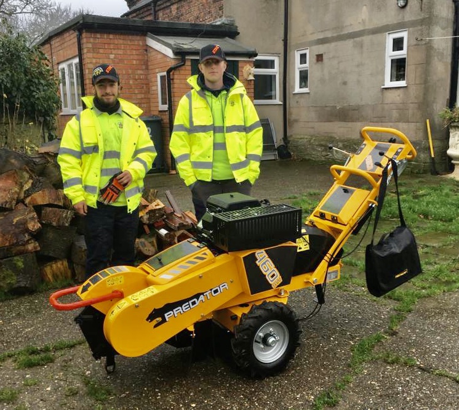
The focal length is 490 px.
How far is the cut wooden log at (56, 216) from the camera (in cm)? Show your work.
Endpoints: (40, 212), (74, 217)
Physical size ≈ 34.1 cm
Apparent size = √((74 − 40)² + (217 − 212)²) = 34 px
Distance from the camera = focal length × physical size / apparent size = 490 × 34.1 / 34 = 491.4 cm
